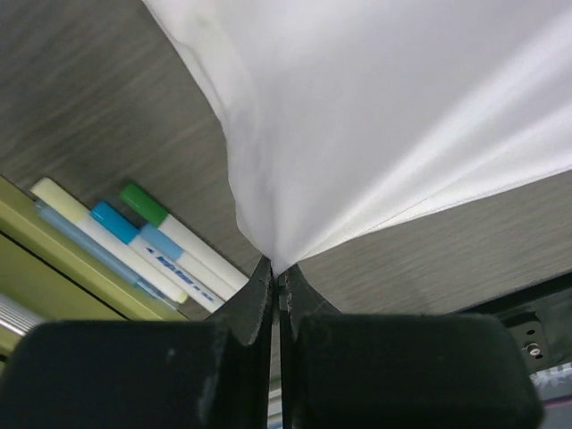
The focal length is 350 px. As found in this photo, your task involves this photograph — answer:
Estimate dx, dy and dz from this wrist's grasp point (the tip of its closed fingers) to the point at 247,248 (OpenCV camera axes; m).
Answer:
(-0.024, 0.004, 0.097)

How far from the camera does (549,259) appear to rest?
25.4 centimetres

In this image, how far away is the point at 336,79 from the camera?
6.57 inches

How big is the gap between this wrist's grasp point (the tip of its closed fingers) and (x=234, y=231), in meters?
0.094

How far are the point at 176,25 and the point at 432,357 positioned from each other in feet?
0.578

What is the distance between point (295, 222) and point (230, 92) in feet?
0.263

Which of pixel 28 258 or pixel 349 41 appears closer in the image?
pixel 349 41

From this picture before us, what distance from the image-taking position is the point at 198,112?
0.190 metres

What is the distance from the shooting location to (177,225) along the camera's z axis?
0.227 meters

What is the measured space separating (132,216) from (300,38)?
5.89 inches

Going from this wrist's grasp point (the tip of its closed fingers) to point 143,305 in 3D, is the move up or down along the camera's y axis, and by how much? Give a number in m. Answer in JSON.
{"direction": "down", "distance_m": 0.046}

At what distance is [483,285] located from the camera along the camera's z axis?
269 millimetres

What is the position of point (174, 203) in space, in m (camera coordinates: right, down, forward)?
(-0.072, -0.008, 0.224)

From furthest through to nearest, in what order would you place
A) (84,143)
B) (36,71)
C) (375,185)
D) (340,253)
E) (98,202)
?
1. (340,253)
2. (98,202)
3. (84,143)
4. (36,71)
5. (375,185)

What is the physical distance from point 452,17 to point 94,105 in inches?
7.27

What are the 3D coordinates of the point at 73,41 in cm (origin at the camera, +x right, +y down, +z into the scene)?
(-10.4, -8.5, 16.9)

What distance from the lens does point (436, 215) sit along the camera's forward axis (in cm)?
23.1

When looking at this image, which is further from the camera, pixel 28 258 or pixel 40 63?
pixel 28 258

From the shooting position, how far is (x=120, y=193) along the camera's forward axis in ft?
0.718

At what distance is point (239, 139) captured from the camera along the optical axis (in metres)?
0.182

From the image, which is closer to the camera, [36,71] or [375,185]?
[375,185]

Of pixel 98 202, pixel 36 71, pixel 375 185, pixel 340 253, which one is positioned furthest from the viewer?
pixel 340 253

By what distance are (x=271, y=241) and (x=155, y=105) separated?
0.344ft

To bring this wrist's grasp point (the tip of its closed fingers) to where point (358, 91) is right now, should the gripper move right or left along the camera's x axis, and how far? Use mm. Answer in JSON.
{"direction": "right", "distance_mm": 37}

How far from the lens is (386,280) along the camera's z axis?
264 mm

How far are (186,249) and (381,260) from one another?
0.447 ft

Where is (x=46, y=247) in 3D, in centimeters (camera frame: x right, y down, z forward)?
(-15.0, 1.9, 21.6)
